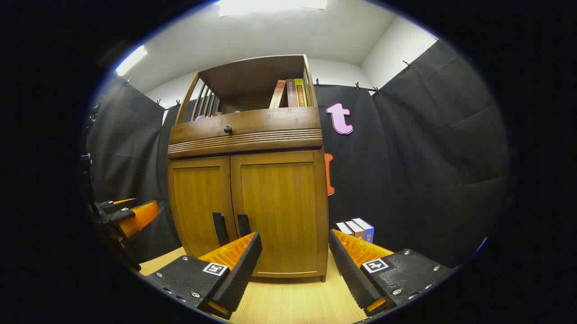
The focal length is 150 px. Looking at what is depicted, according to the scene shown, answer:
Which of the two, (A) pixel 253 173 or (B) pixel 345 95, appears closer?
(A) pixel 253 173

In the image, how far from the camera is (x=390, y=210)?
0.836 metres

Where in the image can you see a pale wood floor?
(293, 306)

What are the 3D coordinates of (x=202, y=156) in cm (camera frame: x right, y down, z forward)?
(-29.1, -3.4, 41.7)

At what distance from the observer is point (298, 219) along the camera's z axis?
0.391 m

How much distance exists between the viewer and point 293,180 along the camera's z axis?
40.5cm

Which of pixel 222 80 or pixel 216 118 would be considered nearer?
pixel 216 118

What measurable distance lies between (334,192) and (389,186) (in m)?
0.447

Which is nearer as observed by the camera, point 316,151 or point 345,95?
point 316,151

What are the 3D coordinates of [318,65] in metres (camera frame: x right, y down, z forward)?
(0.395, -1.561, 1.508)

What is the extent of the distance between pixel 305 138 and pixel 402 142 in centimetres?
87.7

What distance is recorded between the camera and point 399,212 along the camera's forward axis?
78.1 cm

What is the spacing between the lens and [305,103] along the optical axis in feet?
1.902

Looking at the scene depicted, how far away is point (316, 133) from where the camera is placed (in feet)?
1.359

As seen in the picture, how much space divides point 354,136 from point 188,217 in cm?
107.9

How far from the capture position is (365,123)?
36.97 inches

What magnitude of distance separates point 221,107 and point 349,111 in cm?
94.0

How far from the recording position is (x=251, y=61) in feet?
1.728
